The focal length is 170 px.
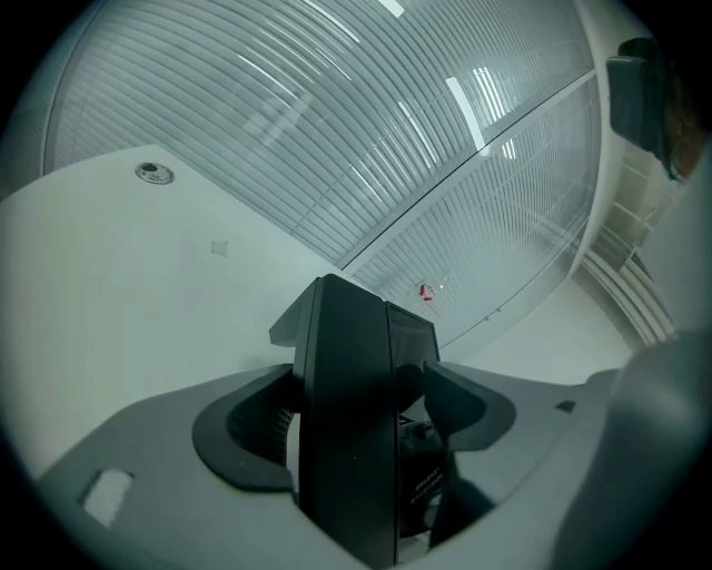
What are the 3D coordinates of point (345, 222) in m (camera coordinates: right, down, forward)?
(-0.030, -0.156, 0.404)

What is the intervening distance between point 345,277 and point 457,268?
0.462 meters

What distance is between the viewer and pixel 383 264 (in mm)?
506

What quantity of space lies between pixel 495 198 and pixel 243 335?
0.721m

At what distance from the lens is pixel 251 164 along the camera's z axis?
26.0cm

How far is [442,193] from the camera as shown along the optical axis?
1.170 feet

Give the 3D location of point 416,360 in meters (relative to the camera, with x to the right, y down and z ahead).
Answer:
(0.046, 0.059, 0.120)

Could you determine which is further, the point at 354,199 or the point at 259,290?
the point at 354,199

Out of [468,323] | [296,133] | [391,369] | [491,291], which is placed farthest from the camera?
[468,323]

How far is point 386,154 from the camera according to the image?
12.35 inches

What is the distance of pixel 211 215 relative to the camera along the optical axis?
0.200 metres

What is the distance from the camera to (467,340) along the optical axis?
115.5cm

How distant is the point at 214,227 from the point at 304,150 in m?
0.226

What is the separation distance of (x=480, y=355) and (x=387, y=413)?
1776mm

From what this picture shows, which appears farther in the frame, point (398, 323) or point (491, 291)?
point (491, 291)

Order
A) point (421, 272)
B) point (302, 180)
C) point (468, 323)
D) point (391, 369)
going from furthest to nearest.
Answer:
point (468, 323)
point (421, 272)
point (302, 180)
point (391, 369)

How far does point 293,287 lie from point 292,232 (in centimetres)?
18.6

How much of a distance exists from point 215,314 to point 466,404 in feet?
0.697

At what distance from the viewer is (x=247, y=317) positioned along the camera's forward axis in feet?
0.551

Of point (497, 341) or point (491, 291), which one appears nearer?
point (491, 291)

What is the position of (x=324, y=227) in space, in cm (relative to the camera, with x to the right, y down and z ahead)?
(-8.2, -14.1, 39.9)

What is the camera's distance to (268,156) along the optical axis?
0.262 m

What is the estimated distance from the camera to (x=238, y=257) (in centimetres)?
20.4
